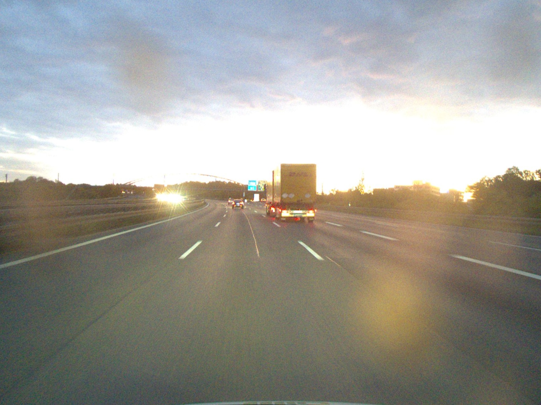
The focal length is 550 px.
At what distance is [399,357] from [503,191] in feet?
137

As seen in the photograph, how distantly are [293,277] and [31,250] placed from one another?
931cm

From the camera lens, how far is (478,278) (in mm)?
10672

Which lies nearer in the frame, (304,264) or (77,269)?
(77,269)

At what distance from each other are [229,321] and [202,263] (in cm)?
664

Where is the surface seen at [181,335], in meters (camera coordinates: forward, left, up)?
(6.21, 1.02, -1.45)

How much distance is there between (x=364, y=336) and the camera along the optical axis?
6167 millimetres

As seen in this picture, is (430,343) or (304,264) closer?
(430,343)

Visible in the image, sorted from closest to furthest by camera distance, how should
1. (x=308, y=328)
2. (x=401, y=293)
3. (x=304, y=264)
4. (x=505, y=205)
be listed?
(x=308, y=328) < (x=401, y=293) < (x=304, y=264) < (x=505, y=205)

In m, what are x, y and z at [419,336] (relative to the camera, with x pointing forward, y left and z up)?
(6.20, -1.68, -1.44)

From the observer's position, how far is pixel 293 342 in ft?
19.4

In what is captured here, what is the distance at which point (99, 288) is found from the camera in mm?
9517

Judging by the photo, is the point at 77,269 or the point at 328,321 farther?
the point at 77,269

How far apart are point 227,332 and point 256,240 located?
47.0 feet

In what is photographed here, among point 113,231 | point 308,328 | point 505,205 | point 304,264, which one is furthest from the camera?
point 505,205

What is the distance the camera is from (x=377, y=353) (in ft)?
18.2

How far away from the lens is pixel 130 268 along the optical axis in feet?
40.0

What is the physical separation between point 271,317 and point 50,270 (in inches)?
271

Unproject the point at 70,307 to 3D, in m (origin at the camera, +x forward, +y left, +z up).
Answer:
(7.74, 2.86, -1.44)

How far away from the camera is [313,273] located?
11.6 m

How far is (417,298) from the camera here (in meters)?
8.66

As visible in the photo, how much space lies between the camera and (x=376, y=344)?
5854 mm

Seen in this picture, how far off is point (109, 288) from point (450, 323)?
5.76 meters
